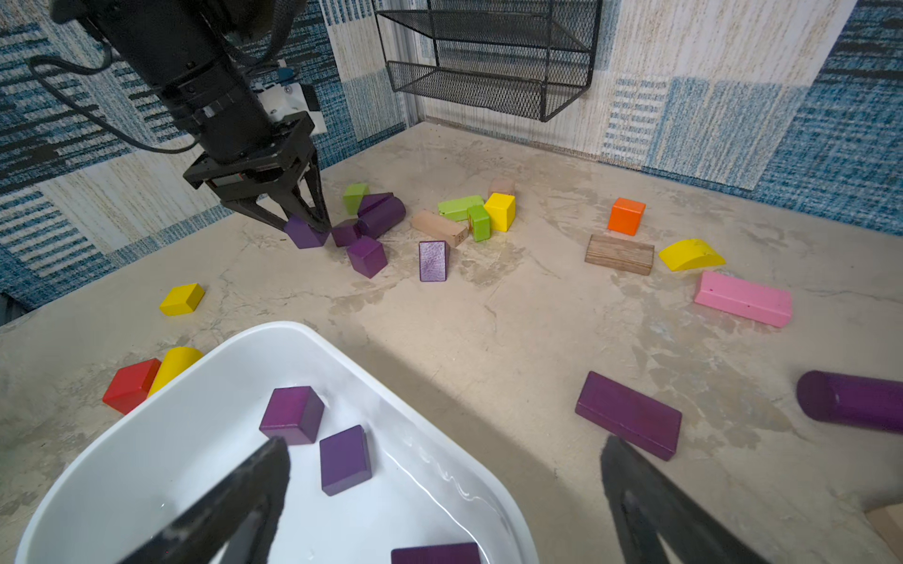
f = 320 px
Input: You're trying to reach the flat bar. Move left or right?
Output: right
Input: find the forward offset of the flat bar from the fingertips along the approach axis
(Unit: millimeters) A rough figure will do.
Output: 90 mm
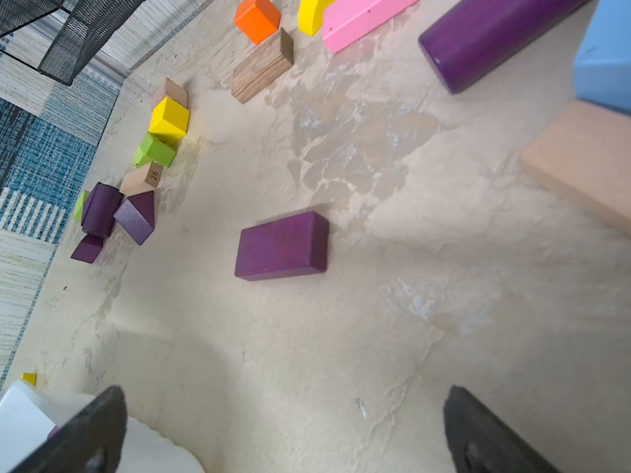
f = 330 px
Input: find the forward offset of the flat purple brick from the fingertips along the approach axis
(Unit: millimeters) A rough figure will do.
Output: 95 mm
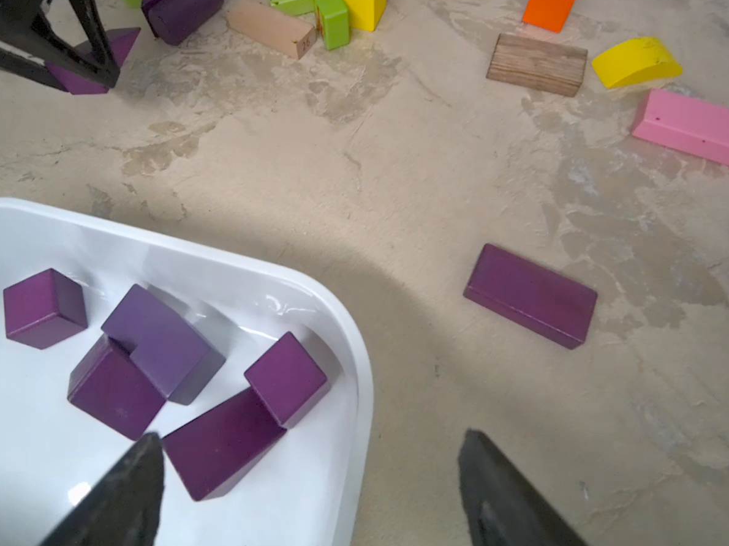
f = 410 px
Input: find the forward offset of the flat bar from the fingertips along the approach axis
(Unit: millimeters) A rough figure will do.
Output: 119 mm
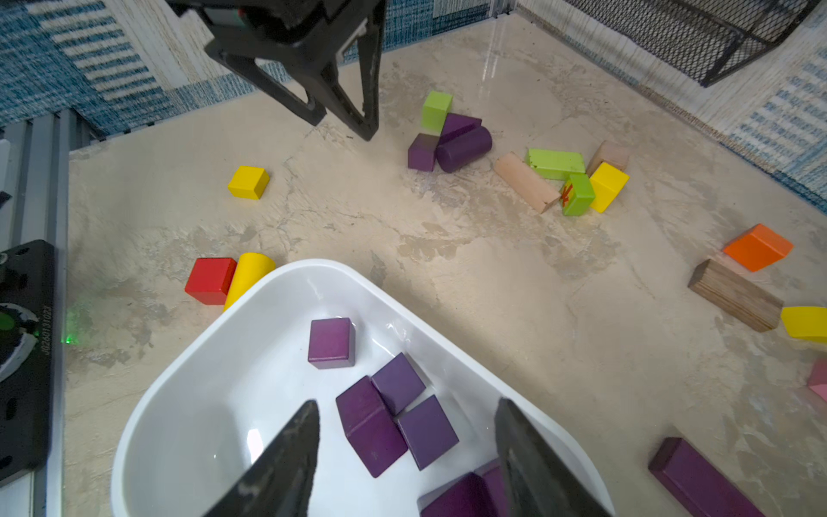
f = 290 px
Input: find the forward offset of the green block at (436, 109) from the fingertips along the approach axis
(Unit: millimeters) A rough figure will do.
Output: 323 mm
